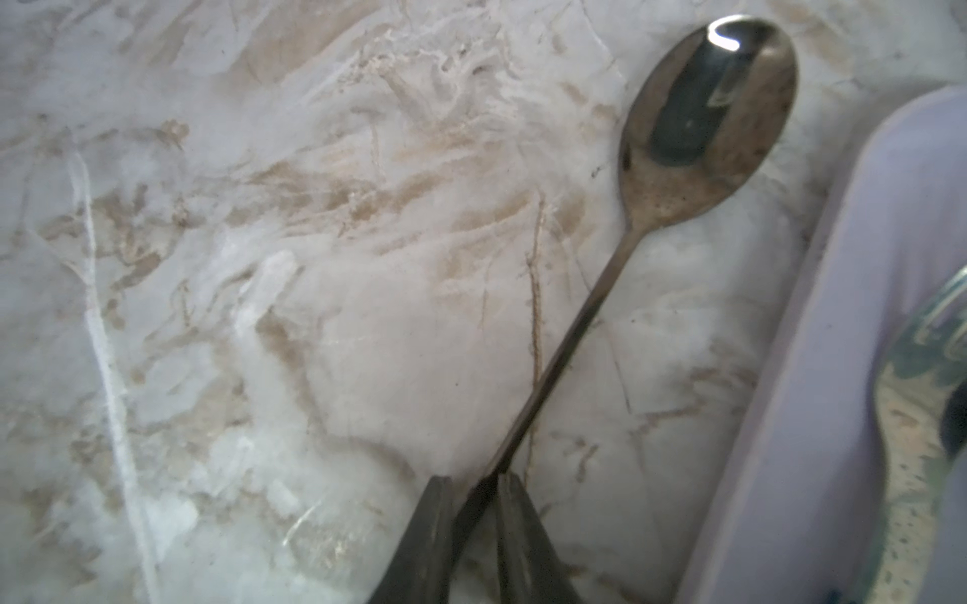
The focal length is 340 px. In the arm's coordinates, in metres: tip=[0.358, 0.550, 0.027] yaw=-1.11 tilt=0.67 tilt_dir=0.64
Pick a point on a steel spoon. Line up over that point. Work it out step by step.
Steel spoon: pixel (713, 103)
Going straight down, the gripper lands at: (479, 492)
Offset right in the image ≈ 0.069 m
Offset up in the image ≈ 0.104 m
Image right, in the arm's axes = (cos(yaw), sin(yaw)) = (cos(-1.11), sin(-1.11)) = (0.445, -0.896)
Image up, in the arm's axes = (-sin(yaw), cos(yaw)) = (0.896, 0.445)
Move = offset right × image right + offset up × image up = 0.069 × (0.445, -0.896) + 0.104 × (0.896, 0.445) = (0.124, -0.016) m
Target = tip + move = (0.358, 0.550) + (0.124, -0.016) = (0.482, 0.534) m
Distance to move = √(0.124² + (-0.016)²) = 0.125 m
Already lined up (within 0.02 m)? 0.125 ≥ 0.02, so no
